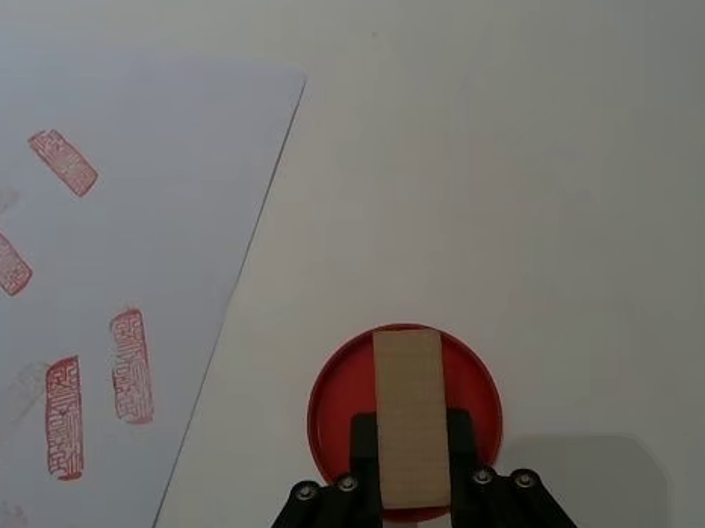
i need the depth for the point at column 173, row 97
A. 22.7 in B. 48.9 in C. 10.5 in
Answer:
C.
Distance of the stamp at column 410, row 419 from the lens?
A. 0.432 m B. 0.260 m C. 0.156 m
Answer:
C.
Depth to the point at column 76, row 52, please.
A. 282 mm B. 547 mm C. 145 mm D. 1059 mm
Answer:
A.
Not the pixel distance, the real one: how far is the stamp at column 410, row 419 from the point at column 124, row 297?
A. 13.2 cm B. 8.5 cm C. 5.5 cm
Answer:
A.
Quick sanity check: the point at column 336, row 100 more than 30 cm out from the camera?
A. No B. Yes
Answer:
A.
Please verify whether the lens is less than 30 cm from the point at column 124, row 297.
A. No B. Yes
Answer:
B.
